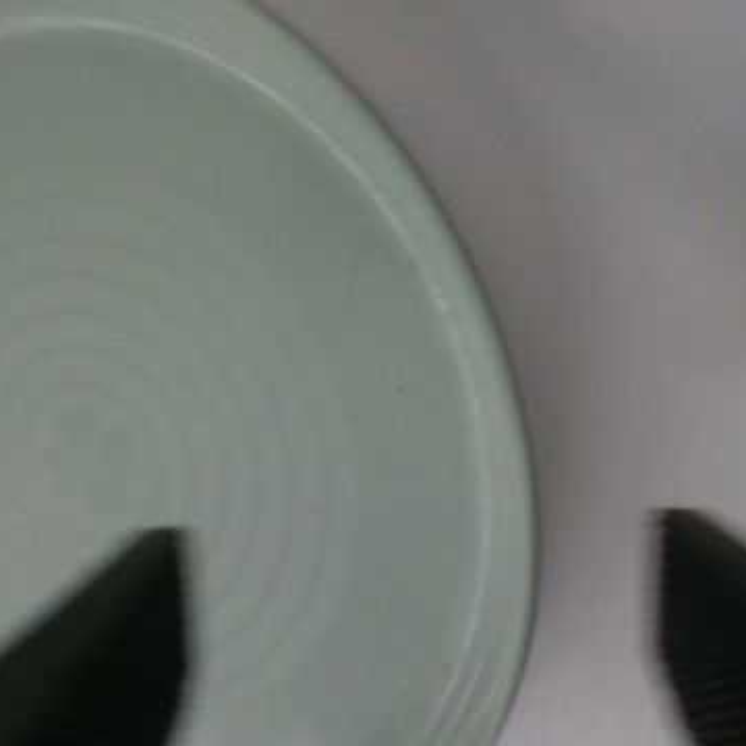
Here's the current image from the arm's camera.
gripper translation to the green bowl at (x=123, y=394) (centimetres; count right and up and forward as positive)	-5.8, +0.6, +6.8
